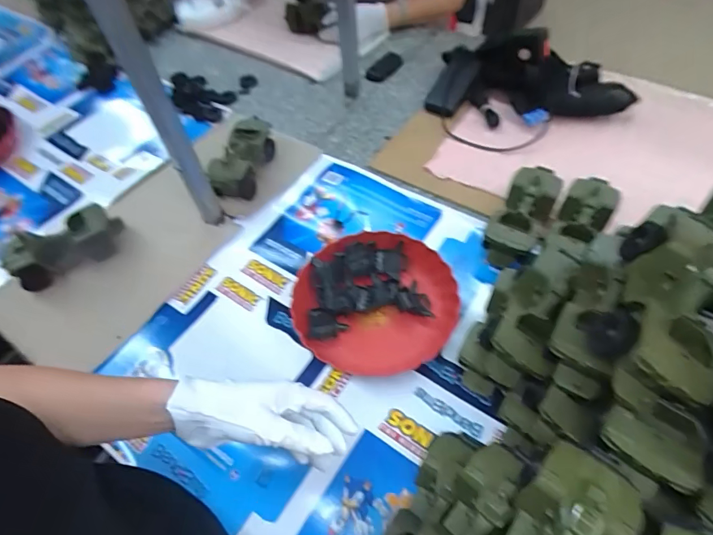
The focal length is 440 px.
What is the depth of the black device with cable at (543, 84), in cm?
91.1
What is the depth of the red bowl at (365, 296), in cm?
66.8
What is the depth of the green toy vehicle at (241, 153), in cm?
85.3
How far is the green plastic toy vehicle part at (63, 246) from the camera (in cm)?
75.1
